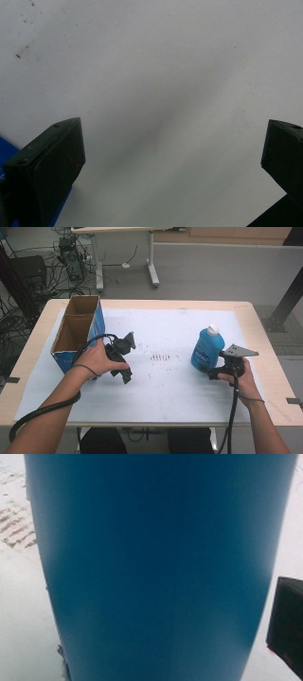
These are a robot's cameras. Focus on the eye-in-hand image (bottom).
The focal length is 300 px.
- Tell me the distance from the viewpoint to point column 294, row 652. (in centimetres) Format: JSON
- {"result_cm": 9.3}
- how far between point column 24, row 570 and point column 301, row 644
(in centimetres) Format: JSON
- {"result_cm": 19.4}
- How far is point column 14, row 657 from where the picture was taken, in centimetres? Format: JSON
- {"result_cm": 16.9}
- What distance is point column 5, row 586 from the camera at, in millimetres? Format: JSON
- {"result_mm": 210}
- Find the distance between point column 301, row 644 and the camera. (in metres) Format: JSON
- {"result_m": 0.090}
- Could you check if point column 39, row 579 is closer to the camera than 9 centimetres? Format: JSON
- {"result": false}
